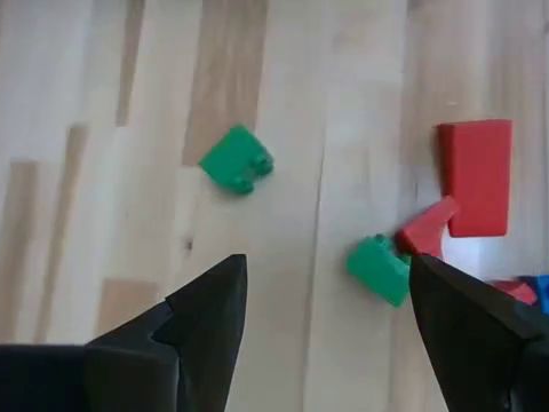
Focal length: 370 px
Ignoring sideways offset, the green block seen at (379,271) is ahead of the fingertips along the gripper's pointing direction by 2.3 inches.
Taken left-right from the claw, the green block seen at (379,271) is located 1.3 inches to the right.
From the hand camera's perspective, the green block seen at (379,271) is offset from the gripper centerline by 1.4 inches down.
